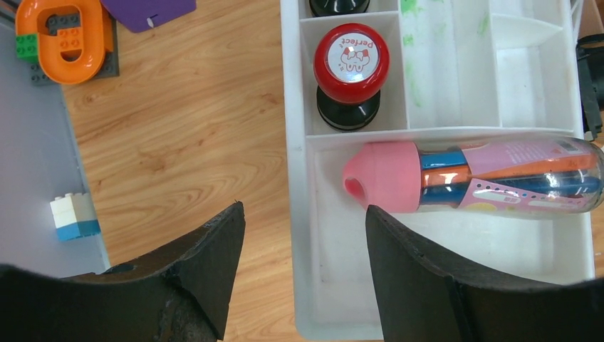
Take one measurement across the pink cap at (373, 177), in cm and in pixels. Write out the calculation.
True size ≈ 4.1 cm
Edge pixels: (343, 177), (420, 177)
Apparent size = 420 - 343 = 77 px
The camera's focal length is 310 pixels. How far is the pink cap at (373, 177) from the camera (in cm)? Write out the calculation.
Distance from the camera = focal length * true size / apparent size = 310 * 4.1 / 77 = 16.5 cm
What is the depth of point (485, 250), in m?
0.202
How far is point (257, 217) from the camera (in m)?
0.417
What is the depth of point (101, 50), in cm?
41.8
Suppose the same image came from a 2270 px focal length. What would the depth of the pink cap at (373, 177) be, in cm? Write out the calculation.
Distance from the camera = focal length * true size / apparent size = 2270 * 4.1 / 77 = 120.9 cm
